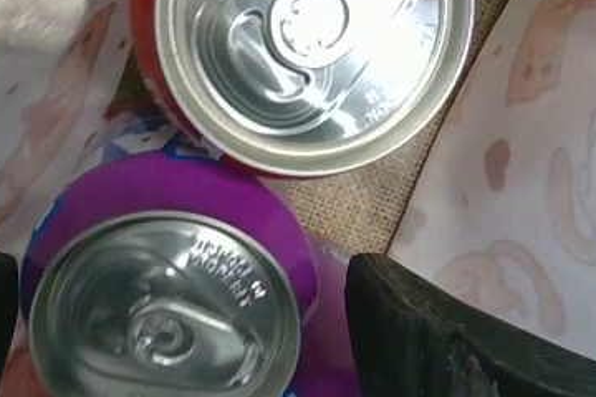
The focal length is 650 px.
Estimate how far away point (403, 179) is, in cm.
23.7
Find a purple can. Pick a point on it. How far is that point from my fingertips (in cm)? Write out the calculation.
Where the fingertips would meet: pixel (182, 266), depth ≈ 14.9 cm
Purple can: pixel (171, 270), depth ≈ 12.3 cm
Ahead = object depth − fingertip depth = 12.3 − 14.9 = -2.6 cm
Right of the fingertips ≈ -0.1 cm
Down from the fingertips ≈ -0.2 cm
Total distance = √(ahead² + right² + down²) = √((-2.6)² + (-0.1)² + (-0.2)²) = 2.6 cm
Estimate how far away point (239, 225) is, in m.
0.123
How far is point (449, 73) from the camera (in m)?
0.113
